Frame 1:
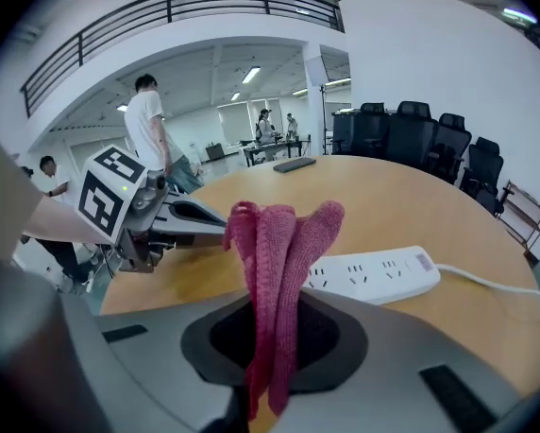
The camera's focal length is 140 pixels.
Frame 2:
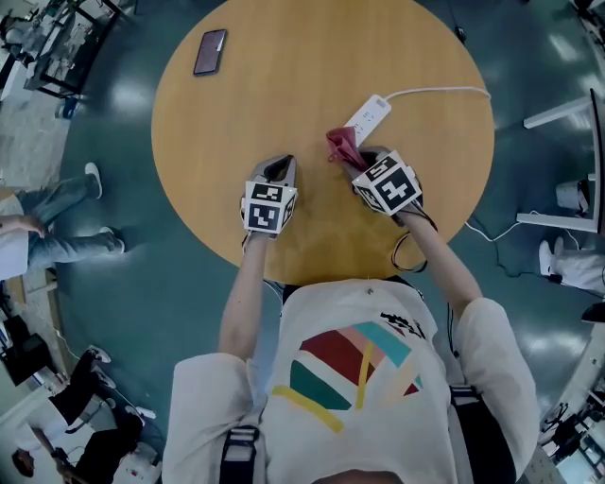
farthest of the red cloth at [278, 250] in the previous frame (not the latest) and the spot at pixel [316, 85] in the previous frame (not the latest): the spot at pixel [316, 85] in the previous frame (not the latest)
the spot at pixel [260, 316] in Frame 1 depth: 7.4 centimetres
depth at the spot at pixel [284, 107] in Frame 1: 512.2 centimetres
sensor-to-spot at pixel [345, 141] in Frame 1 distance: 194.8 centimetres
